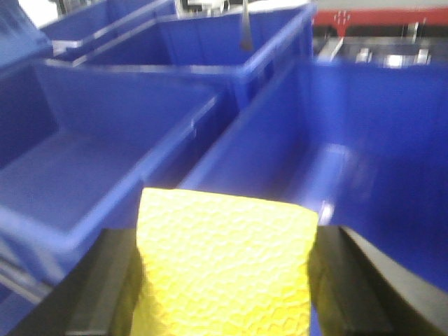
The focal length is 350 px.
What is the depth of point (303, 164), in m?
0.635
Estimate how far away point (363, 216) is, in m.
0.516
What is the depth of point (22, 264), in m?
0.487
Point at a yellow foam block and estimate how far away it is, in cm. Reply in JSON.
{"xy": [224, 269], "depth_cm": 10.9}
